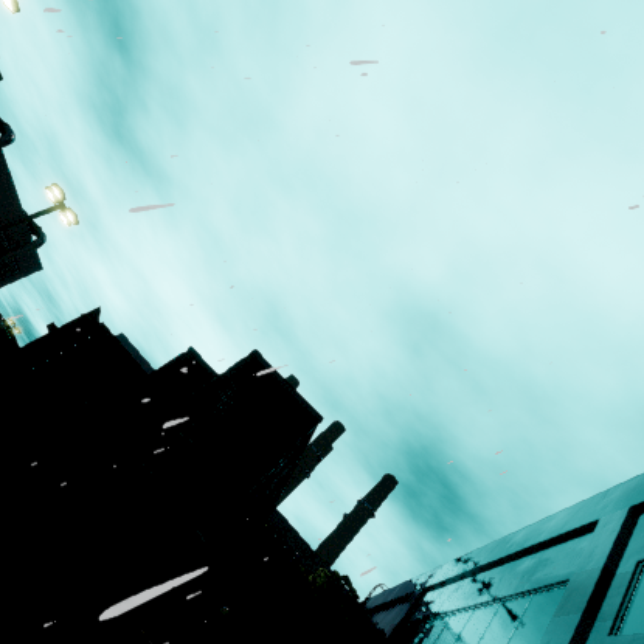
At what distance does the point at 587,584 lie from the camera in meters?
9.01

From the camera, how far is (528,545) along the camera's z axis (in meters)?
12.9

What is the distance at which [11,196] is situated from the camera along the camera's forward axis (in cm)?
5092

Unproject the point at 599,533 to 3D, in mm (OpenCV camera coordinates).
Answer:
(5587, 4181, 10035)

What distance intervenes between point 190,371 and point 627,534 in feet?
43.5

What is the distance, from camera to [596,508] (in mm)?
11012

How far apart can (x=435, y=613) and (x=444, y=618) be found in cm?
67

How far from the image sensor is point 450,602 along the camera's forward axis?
1550cm

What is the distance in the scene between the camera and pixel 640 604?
7970 mm

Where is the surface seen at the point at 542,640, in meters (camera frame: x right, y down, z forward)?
(3.89, 5.54, 8.94)

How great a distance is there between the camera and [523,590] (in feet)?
38.4

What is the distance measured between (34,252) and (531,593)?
61.9m

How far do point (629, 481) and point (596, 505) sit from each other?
0.96 metres

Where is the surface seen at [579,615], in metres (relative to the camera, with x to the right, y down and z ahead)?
(4.34, 4.88, 8.50)

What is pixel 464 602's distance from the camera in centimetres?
1445

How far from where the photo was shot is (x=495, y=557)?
1429 cm
